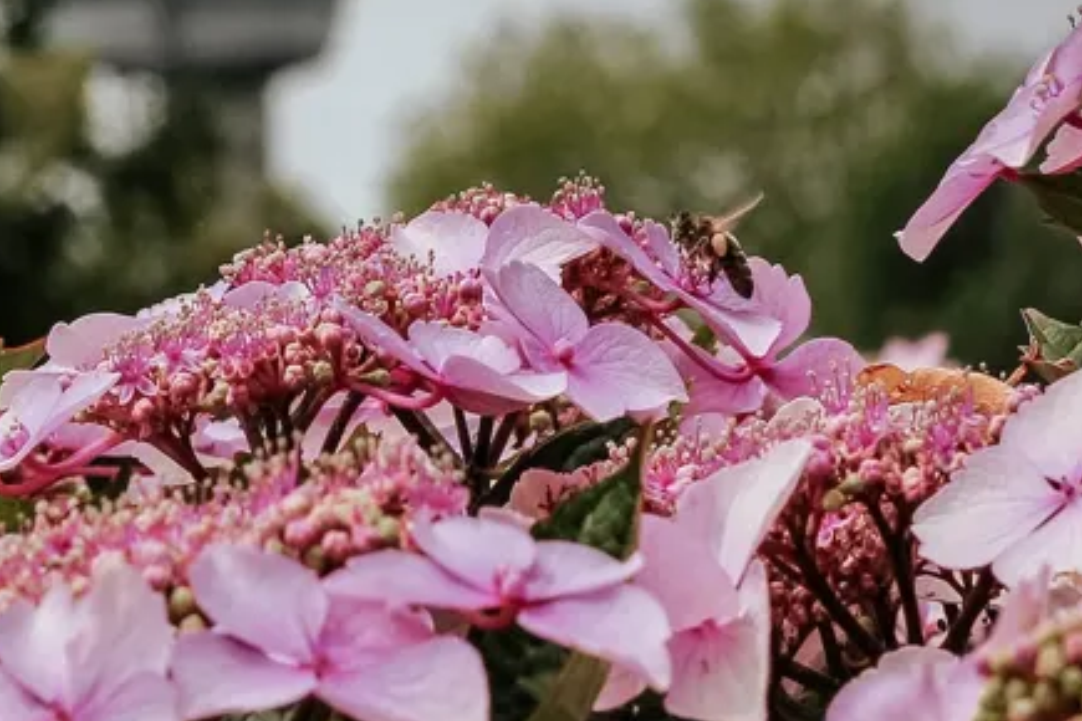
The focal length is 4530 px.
Q: Determine the distance from the pink hydrangea flower at (521, 590) to the surface at (103, 697).
A: 2.2 inches
Q: Which is closer: the surface at (123, 386), the surface at (240, 635)?
A: The surface at (240, 635)
Q: How far away does the pink hydrangea flower at (521, 590) sit from the point where this was shot?
A: 22.9 inches
Q: Distance from camera to the surface at (364, 349): does it exceed 10 inches?
A: Yes
